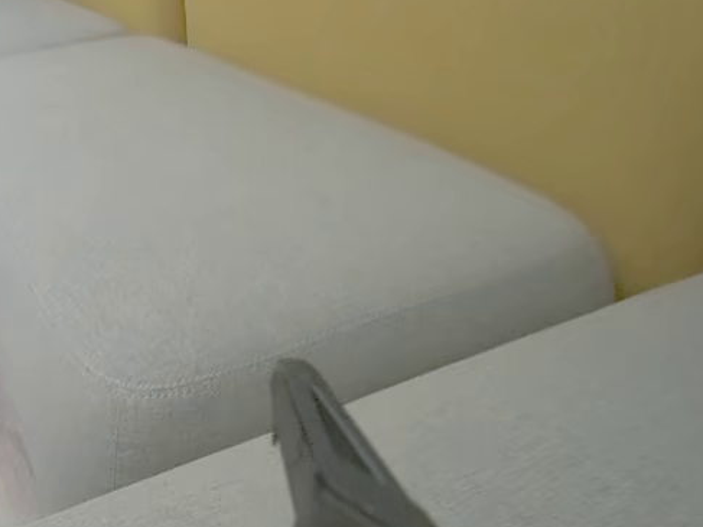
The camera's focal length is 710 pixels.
Operator: What's the depth to the surface at x=472, y=275 in m?
Robot: 0.686 m
Operator: What's the camera's distance to the surface at x=534, y=290 in m?
Robot: 0.718 m
Operator: For the surface at x=553, y=507 and the surface at x=107, y=263, which is farther from the camera?
Robot: the surface at x=107, y=263
Operator: Estimate the camera's range to the surface at x=256, y=413. (Unit: m)
Robot: 0.549 m
Operator: From the camera, how far is the surface at x=666, y=68 in m?
Robot: 0.756 m
